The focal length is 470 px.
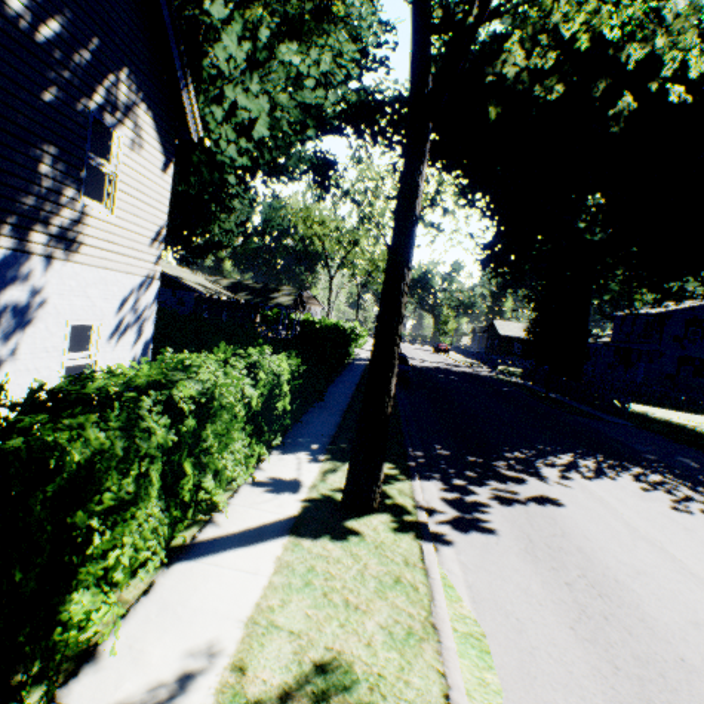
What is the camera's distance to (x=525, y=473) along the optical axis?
41.2 feet

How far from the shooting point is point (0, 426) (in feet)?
12.0

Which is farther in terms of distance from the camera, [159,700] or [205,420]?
[205,420]

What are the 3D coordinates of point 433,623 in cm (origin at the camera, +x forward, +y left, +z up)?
(524, -87, -297)

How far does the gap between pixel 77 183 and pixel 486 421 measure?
16580mm

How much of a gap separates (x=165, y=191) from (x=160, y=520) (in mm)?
7976

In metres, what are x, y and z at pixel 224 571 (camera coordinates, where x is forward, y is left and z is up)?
(5.50, 1.52, -2.59)

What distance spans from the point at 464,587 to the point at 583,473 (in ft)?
28.4

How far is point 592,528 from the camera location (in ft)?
30.7

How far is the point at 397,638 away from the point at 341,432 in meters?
8.53

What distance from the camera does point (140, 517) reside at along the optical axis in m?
4.44

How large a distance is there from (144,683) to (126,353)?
24.1ft

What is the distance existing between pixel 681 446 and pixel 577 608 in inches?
716

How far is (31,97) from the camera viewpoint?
633 centimetres

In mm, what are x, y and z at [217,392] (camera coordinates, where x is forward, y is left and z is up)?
(6339, 1855, -547)

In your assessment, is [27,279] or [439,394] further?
[439,394]

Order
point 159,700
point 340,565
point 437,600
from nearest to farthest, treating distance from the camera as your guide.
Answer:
point 159,700 → point 437,600 → point 340,565

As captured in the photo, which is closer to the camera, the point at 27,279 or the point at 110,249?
the point at 27,279

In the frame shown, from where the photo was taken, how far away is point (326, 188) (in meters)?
34.8

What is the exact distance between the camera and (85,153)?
24.9ft

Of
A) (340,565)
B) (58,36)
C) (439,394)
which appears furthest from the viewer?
(439,394)

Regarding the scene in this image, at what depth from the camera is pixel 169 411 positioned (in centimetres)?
531

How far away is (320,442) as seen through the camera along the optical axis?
11.9 metres
